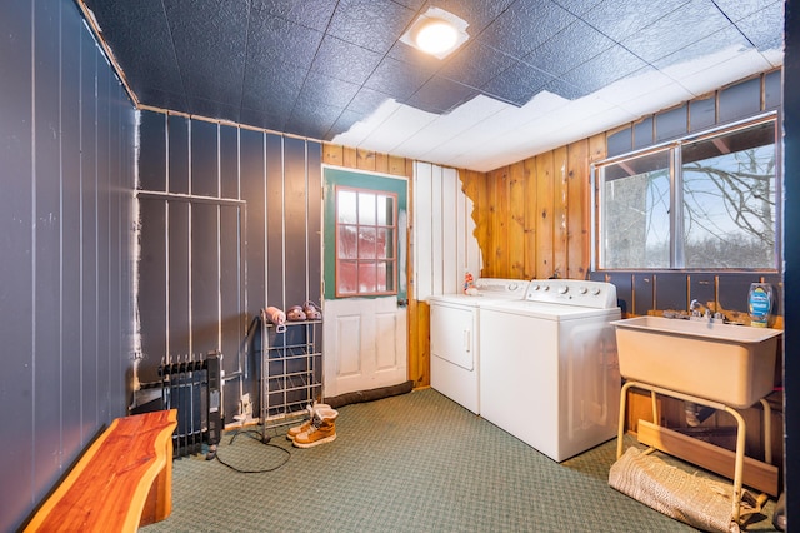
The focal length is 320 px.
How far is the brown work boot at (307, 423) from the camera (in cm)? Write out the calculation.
Edges: (322, 403), (292, 441)
Actual size: about 34.9 cm
Size in the image = sqrt((322 - 292)^2 + (441 - 403)^2) = 48 px
Distance = focal length * actual size / size in the image = 320 * 34.9 / 48 = 232.7 cm
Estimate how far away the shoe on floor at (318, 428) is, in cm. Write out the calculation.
Edges: (292, 438), (336, 438)
Actual size: about 30.7 cm
Size in the image = 336 - 292 = 44 px
Distance = focal length * actual size / size in the image = 320 * 30.7 / 44 = 223.3 cm
